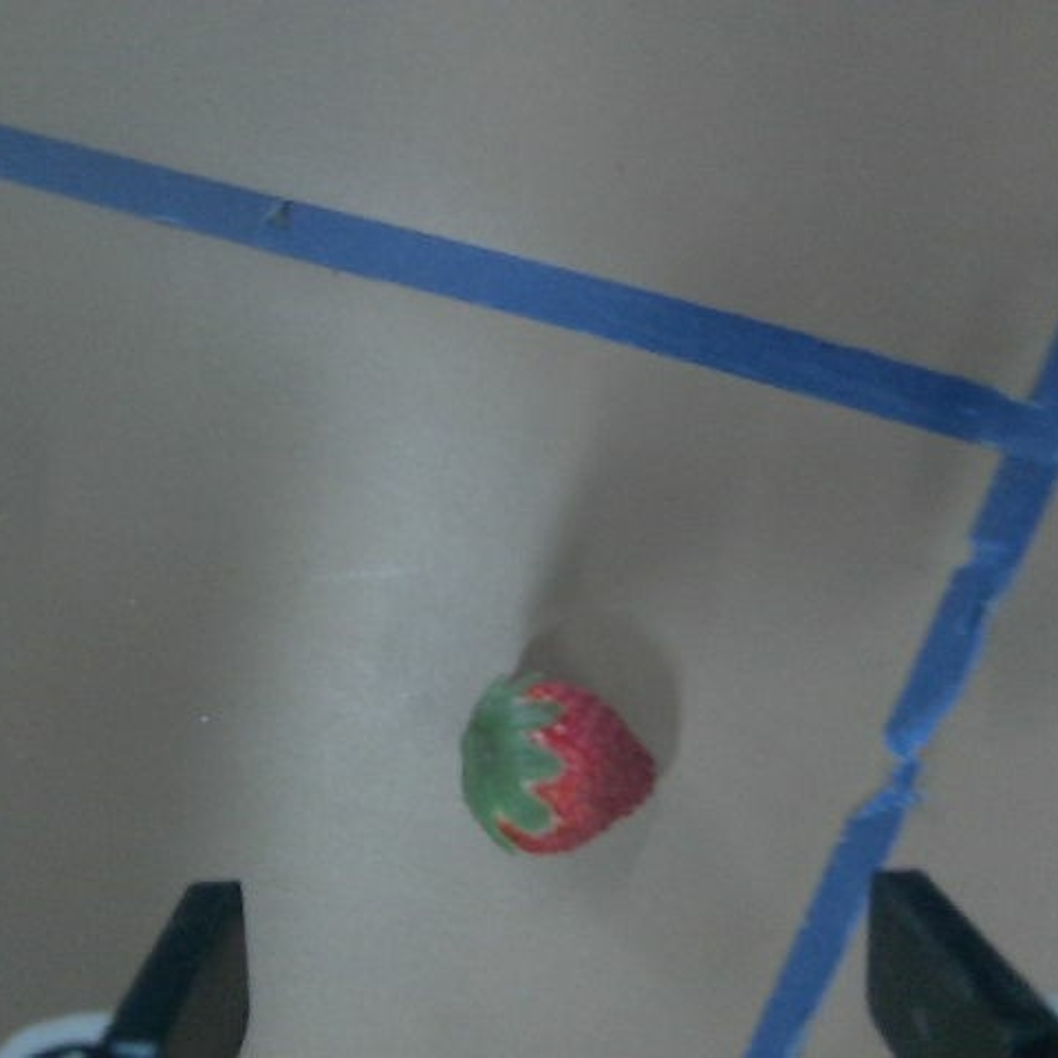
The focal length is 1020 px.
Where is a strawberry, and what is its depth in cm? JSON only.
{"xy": [554, 765], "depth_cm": 17.1}
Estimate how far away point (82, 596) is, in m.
0.213
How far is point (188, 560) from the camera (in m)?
0.206
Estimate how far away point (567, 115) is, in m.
0.173
